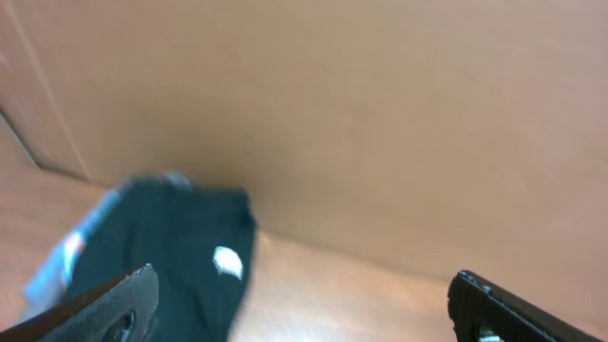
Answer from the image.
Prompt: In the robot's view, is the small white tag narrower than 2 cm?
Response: No.

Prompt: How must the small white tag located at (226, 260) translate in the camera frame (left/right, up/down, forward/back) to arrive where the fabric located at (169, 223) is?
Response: Left: 8.7 cm; up: 5.0 cm; forward: 1.2 cm.

